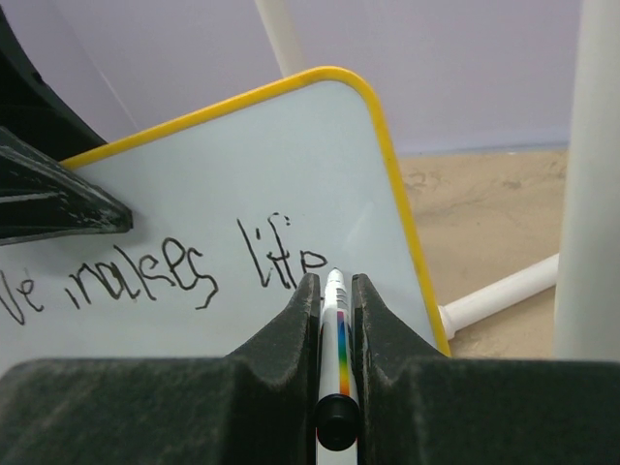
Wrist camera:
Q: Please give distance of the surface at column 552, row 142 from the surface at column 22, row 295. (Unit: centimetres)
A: 61.0 centimetres.
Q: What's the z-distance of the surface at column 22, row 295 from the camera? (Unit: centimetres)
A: 29.0 centimetres.
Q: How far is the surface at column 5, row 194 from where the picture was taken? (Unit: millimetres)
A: 216 millimetres.
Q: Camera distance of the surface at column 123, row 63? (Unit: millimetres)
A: 794 millimetres.
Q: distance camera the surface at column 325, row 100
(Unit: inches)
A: 7.9 inches.
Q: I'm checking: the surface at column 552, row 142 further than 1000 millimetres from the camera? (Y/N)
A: N.
